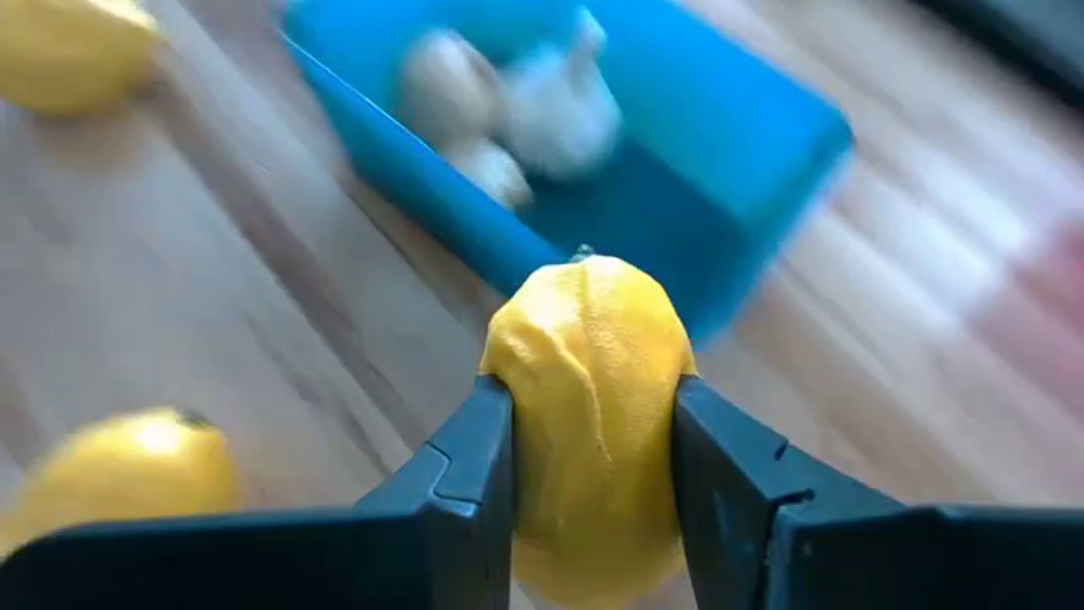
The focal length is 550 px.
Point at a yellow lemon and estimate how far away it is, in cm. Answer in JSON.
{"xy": [588, 354], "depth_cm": 9.1}
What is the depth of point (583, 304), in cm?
9.7
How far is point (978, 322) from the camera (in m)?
0.252
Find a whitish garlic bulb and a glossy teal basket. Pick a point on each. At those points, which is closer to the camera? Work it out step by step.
Whitish garlic bulb: pixel (449, 82), depth: about 20.5 cm
Glossy teal basket: pixel (735, 144), depth: about 24.1 cm
Depths: 20.5 < 24.1
Answer: whitish garlic bulb
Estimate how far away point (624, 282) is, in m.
0.101
